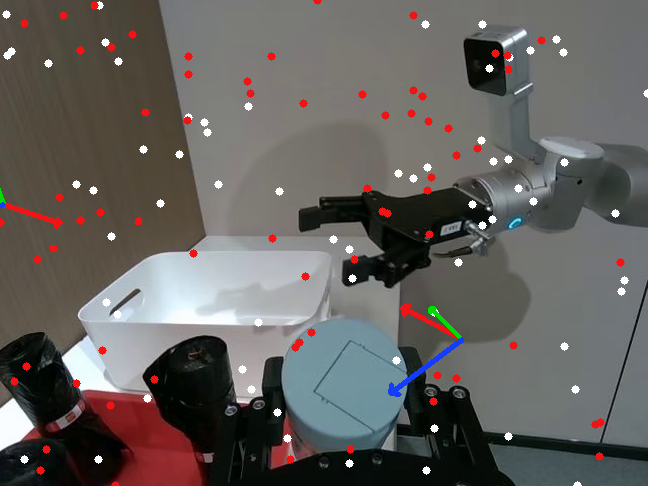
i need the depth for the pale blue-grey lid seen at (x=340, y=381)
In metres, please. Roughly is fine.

0.16 m.

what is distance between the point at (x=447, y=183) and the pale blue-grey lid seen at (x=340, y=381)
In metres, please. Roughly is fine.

0.78 m.

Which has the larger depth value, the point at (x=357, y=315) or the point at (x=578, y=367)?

The point at (x=578, y=367).

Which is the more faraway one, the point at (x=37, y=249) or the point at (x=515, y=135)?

The point at (x=37, y=249).

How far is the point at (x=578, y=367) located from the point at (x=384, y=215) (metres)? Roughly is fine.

0.98 m.

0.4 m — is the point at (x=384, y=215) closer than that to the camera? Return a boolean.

True

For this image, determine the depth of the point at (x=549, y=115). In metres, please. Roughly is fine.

0.79 m.

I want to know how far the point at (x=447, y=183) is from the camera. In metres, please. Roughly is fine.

0.87 m.

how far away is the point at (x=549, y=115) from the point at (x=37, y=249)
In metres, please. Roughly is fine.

0.92 m.

